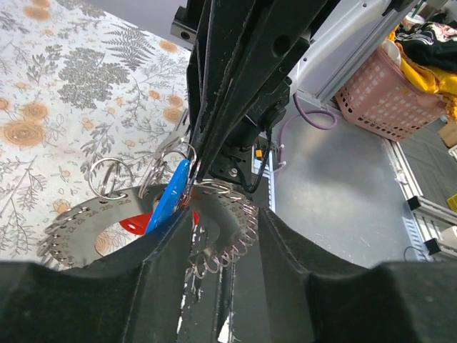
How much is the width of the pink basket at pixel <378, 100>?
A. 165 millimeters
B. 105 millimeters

A

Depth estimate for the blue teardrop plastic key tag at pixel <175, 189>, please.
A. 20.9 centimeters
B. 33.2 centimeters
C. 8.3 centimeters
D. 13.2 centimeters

D

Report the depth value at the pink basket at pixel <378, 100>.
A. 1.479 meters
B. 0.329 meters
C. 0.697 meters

C

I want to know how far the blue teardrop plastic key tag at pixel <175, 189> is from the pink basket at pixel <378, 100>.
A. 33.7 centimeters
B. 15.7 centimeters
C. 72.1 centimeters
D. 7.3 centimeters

C

